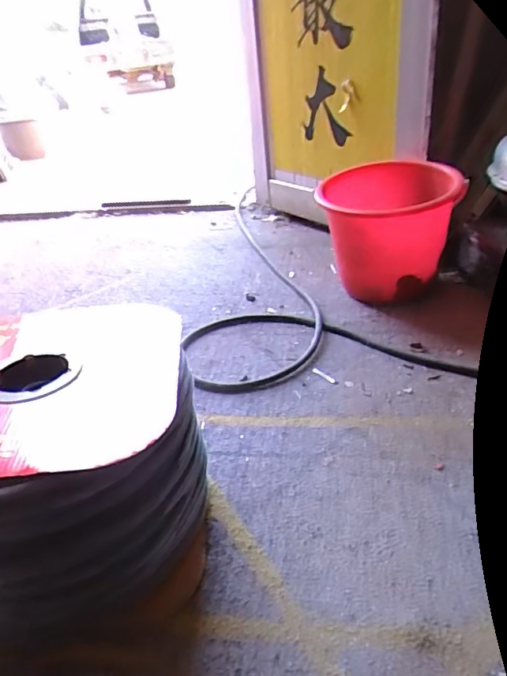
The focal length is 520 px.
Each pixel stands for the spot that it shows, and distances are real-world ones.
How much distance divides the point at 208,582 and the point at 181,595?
0.095 ft

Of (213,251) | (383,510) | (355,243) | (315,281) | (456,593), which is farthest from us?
(213,251)

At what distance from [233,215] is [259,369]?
2.115 feet

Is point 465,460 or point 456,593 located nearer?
point 456,593

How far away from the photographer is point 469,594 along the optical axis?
45.5 centimetres

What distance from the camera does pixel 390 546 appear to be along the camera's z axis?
1.660ft

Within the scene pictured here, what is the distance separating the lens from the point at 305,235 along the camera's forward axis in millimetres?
1197

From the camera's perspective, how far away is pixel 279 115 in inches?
44.03

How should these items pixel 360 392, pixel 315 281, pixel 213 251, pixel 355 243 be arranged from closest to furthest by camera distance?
1. pixel 360 392
2. pixel 355 243
3. pixel 315 281
4. pixel 213 251

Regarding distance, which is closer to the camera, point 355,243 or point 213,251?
point 355,243

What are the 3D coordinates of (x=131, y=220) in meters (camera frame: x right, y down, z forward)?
(-0.341, -0.328, 1.449)

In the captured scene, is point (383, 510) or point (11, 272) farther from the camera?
point (11, 272)

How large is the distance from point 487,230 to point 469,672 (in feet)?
2.218

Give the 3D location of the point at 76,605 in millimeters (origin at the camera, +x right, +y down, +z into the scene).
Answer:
(-144, 219, 424)

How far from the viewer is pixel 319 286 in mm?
979

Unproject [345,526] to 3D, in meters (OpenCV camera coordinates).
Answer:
(0.094, 0.193, 0.531)

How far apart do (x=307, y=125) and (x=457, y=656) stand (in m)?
0.932

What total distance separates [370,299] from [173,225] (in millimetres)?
685

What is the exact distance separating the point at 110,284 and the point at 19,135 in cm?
177.0

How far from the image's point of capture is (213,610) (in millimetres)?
469

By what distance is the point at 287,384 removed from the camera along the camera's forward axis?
744 mm

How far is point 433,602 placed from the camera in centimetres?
45.1

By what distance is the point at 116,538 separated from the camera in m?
0.413
